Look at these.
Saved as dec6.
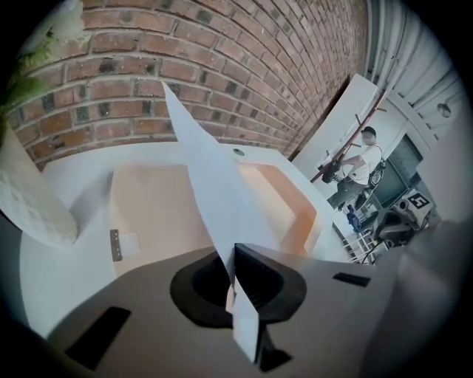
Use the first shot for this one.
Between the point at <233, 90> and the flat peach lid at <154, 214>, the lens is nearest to the flat peach lid at <154, 214>.
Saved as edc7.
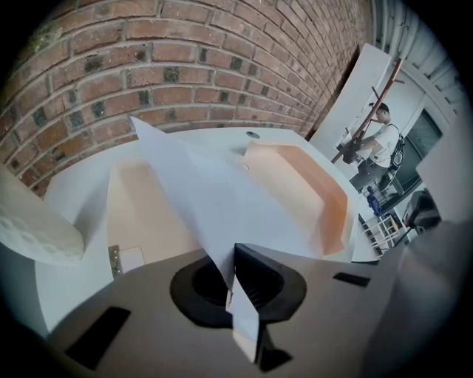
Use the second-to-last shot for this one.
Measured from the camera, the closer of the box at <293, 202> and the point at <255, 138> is the box at <293, 202>.
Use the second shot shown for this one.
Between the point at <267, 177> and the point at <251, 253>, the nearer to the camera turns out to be the point at <251, 253>.
